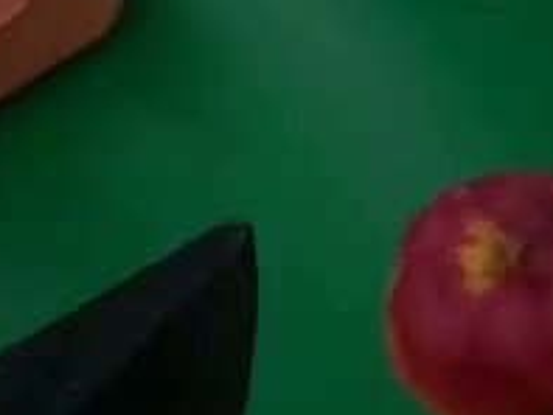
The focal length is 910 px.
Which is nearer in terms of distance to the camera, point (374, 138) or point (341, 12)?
point (374, 138)

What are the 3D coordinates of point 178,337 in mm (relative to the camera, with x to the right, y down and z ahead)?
(-8, 11, 83)

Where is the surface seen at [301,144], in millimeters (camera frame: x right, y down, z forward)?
(12, -28, 408)

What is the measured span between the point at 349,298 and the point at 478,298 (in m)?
0.13

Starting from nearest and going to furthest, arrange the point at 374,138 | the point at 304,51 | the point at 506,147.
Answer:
the point at 506,147
the point at 374,138
the point at 304,51

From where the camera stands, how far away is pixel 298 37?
17.43 inches

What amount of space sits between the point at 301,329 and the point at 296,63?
0.14 metres

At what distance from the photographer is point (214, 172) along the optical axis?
0.43m

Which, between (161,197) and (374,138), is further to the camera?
(161,197)

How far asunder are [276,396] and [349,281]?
5.0 centimetres

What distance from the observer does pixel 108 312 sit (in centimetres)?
8.4

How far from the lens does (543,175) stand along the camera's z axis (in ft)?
0.81

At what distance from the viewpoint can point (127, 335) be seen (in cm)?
7.9

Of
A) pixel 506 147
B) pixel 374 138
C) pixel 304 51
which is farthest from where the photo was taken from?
pixel 304 51

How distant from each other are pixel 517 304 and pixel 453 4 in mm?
208

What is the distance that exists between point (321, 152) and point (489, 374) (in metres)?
0.19

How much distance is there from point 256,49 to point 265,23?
0.052ft

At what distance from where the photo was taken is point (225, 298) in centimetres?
9.5

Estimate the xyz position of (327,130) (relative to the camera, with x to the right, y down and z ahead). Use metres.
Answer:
(0.023, -0.034, 0.403)

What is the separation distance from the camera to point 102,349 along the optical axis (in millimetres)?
77

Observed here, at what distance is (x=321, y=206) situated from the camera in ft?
1.26

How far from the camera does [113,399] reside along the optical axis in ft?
0.24

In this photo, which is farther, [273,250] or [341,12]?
[341,12]
